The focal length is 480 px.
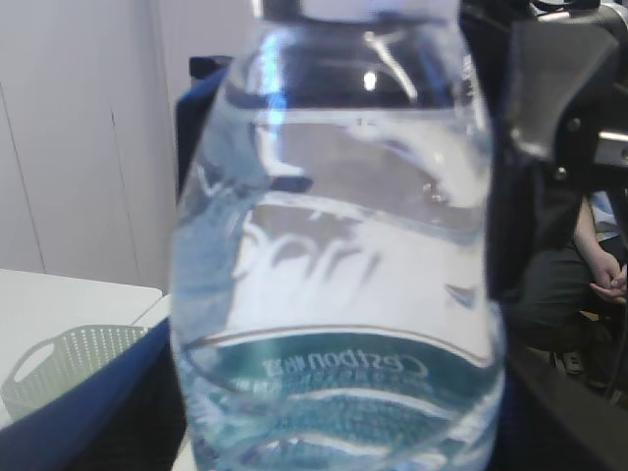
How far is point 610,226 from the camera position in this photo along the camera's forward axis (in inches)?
52.01

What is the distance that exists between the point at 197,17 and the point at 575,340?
150.8 centimetres

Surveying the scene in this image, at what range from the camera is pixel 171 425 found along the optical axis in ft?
0.35

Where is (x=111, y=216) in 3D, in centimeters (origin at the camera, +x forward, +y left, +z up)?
(156.4, 65.6, 0.8)

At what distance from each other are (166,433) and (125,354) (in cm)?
2.1

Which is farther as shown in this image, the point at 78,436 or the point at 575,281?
the point at 575,281

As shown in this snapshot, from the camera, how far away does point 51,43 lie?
1.24m

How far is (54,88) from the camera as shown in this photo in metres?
1.27

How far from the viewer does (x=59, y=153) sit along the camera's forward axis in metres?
1.31

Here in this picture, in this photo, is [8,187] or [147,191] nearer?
[8,187]

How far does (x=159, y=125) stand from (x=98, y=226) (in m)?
0.45

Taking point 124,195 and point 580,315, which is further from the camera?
point 124,195

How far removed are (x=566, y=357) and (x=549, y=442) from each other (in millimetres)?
1516

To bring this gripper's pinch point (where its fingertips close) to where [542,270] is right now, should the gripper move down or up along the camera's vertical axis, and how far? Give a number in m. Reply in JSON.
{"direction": "down", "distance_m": 0.105}

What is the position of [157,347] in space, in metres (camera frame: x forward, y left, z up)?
(0.099, 0.032, -0.026)

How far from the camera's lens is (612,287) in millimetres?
1231

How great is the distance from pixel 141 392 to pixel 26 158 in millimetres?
1331

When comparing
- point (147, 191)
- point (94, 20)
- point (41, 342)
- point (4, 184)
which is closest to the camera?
point (41, 342)

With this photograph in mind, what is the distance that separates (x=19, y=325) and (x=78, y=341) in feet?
0.80

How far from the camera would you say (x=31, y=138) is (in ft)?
4.01

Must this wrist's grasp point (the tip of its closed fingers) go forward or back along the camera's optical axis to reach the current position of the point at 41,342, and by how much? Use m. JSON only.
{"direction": "forward", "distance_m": 0.486}

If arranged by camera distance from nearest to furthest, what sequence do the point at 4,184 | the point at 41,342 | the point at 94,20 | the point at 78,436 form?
1. the point at 78,436
2. the point at 41,342
3. the point at 4,184
4. the point at 94,20

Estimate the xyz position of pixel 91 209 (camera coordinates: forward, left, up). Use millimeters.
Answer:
(1473, 676, 28)

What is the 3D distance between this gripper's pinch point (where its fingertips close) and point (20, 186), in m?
1.32

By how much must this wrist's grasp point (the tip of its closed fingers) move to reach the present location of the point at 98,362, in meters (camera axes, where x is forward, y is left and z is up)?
(0.532, 0.292, -0.161)

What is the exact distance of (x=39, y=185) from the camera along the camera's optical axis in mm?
1270

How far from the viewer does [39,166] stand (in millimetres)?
1260
